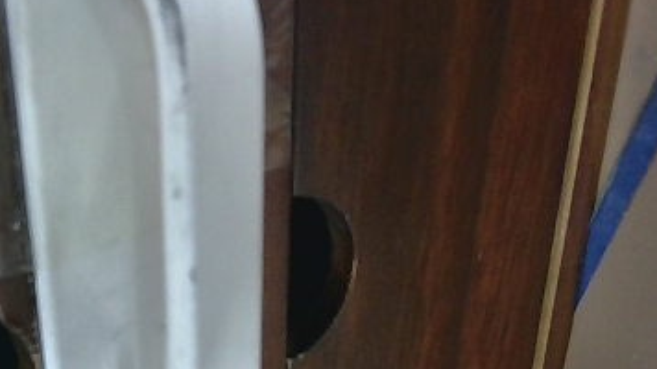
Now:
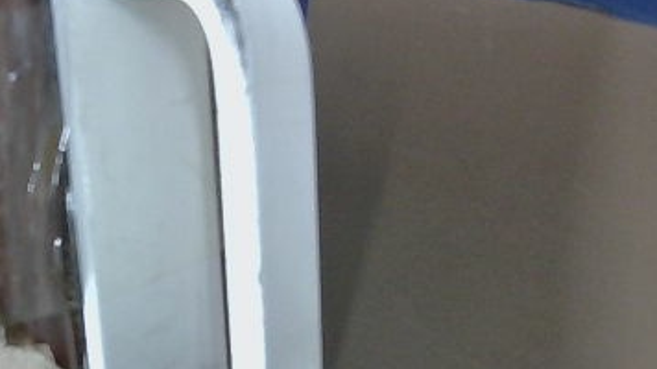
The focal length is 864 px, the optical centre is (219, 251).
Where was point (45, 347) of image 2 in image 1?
moved
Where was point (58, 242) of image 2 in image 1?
moved
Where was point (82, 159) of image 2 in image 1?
moved
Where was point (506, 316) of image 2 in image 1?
out of view
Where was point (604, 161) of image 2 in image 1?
out of view
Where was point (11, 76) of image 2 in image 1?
moved
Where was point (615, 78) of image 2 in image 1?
out of view
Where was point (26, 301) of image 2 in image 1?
moved
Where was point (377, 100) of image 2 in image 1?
out of view
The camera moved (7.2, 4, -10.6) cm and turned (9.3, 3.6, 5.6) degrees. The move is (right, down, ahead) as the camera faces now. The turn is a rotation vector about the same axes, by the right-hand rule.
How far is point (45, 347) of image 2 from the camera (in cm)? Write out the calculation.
Same point in image 1: it moved, so can't triangulate
Depth ~ 14.3 cm
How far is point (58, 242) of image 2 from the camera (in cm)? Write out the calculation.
Same point in image 1: it moved, so can't triangulate
Depth ~ 13.8 cm
